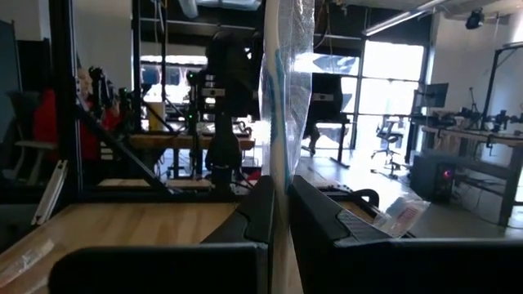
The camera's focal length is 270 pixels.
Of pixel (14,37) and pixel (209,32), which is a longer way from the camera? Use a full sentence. Comparing pixel (209,32) and pixel (14,37), the more distant object is pixel (209,32).
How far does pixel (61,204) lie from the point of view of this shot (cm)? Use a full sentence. Along the camera's viewing axis, pixel (61,204) is 60 centimetres out.
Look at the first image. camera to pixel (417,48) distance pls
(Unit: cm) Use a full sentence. Looking through the camera, pixel (417,48) is about 451 centimetres away.
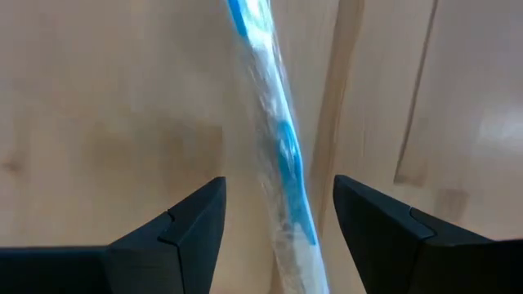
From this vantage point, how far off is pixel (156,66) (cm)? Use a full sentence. The estimated depth of pixel (156,66) from the camera is 12 centimetres.
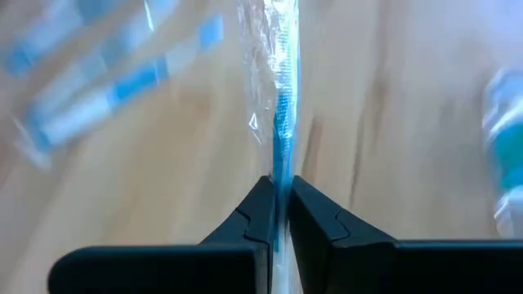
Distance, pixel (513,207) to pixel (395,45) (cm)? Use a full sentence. The estimated distance from pixel (395,45) to pixel (513,207) is 18 centimetres.
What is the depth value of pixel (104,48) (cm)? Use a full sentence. The camera is separated from pixel (104,48) by 23 centimetres.
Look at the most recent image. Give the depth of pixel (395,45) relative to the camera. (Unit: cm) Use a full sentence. The camera sees pixel (395,45) at a depth of 27 centimetres.
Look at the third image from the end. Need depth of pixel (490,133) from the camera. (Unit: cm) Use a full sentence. The estimated depth of pixel (490,133) from the camera is 291 centimetres.
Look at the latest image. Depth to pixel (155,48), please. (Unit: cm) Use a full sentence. Relative to the camera, pixel (155,48) sits at a depth of 24 centimetres.
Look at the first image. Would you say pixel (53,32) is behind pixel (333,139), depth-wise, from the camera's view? No.
